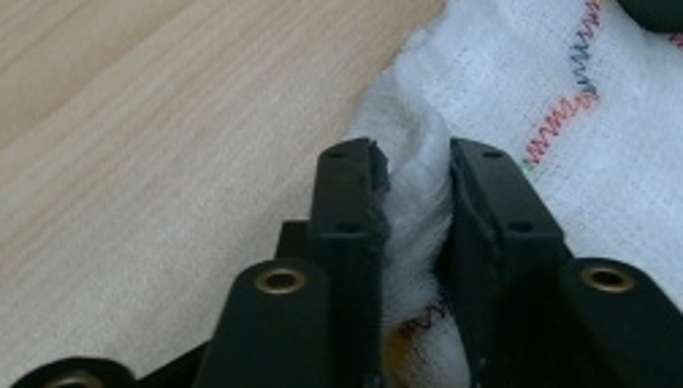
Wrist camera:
Q1. How far away does point [77, 71] sit from the point where this was shot? Roughly is fine. Answer in a sentence.
A1. Point [77, 71] sits about 13 centimeters away.

Q2. Who's closer to the camera, point [551, 118] or point [253, 80]? Tell me briefly.
A2. point [551, 118]

Q3. I wonder if point [627, 33] is further away from the camera than point [472, 240]. Return a boolean.
A3. True

Q4. Tell me how far it is between point [253, 80] and point [302, 147]. Roughly is fine. Tell me briefly.
A4. Straight line: 2 centimeters.

Q5. what depth is point [302, 147] at
Roughly is fine. Tell me briefly.
A5. Roughly 12 centimeters from the viewpoint.

Q6. Check whether the distance from the camera to point [136, 120] exceeds 5 centimeters. Return a boolean.
A6. True

Q7. In the actual world, point [472, 240] is how far from point [551, 118]? Roughly is fine. Tell me briefly.
A7. Roughly 4 centimeters.

